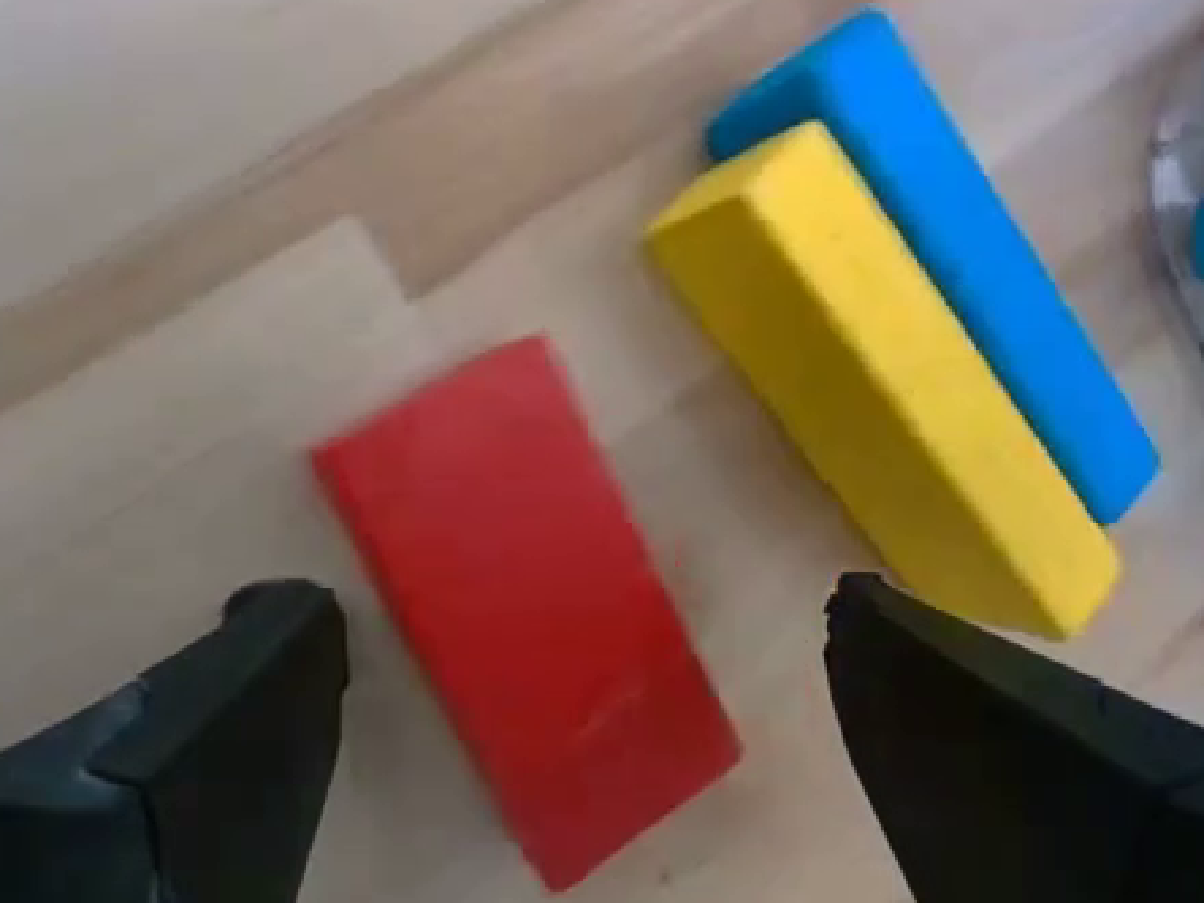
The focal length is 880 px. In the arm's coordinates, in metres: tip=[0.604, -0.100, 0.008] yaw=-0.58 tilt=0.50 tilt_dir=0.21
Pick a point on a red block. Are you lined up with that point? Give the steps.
Red block: pixel (527, 606)
Spot straight below the gripper: (590, 608)
Gap right in the picture ≈ -0.012 m
Gap up in the picture ≈ 0.003 m
Picture right, in the arm's axes = (cos(yaw), sin(yaw)) = (cos(-0.58), sin(-0.58)) = (0.836, -0.548)
Picture up, in the arm's axes = (-sin(yaw), cos(yaw)) = (0.548, 0.836)
Move = gap right · picture right + gap up · picture up = -0.012 · (0.836, -0.548) + 0.003 · (0.548, 0.836) = (-0.008, 0.009) m
New position = tip + move = (0.604, -0.100) + (-0.008, 0.009) = (0.596, -0.091) m
Distance to move = √((-0.008)² + 0.009²) = 0.012 m
Lined up (within 0.02 m)? 0.012 < 0.02, so yes
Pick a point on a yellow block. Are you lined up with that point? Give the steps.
Yellow block: pixel (882, 413)
Spot straight below the gripper: (590, 608)
Gap right in the picture ≈ 0.031 m
Gap up in the picture ≈ 0.024 m
Picture right, in the arm's axes = (cos(yaw), sin(yaw)) = (cos(-0.58), sin(-0.58)) = (0.836, -0.548)
Picture up, in the arm's axes = (-sin(yaw), cos(yaw)) = (0.548, 0.836)
Move = gap right · picture right + gap up · picture up = 0.031 · (0.836, -0.548) + 0.024 · (0.548, 0.836) = (0.039, 0.003) m
New position = tip + move = (0.604, -0.100) + (0.039, 0.003) = (0.643, -0.097) m
Distance to move = √(0.039² + 0.003²) = 0.039 m
Lined up (within 0.02 m)? 0.039 ≥ 0.02, so no
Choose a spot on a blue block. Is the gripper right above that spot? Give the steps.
Blue block: pixel (982, 280)
Spot straight below the gripper: (590, 608)
Gap right in the picture ≈ 0.042 m
Gap up in the picture ≈ 0.040 m
Picture right, in the arm's axes = (cos(yaw), sin(yaw)) = (cos(-0.58), sin(-0.58)) = (0.836, -0.548)
Picture up, in the arm's axes = (-sin(yaw), cos(yaw)) = (0.548, 0.836)
Move = gap right · picture right + gap up · picture up = 0.042 · (0.836, -0.548) + 0.040 · (0.548, 0.836) = (0.057, 0.010) m
New position = tip + move = (0.604, -0.100) + (0.057, 0.010) = (0.661, -0.090) m
Distance to move = √(0.057² + 0.010²) = 0.058 m
Lined up (within 0.02 m)? 0.058 ≥ 0.02, so no
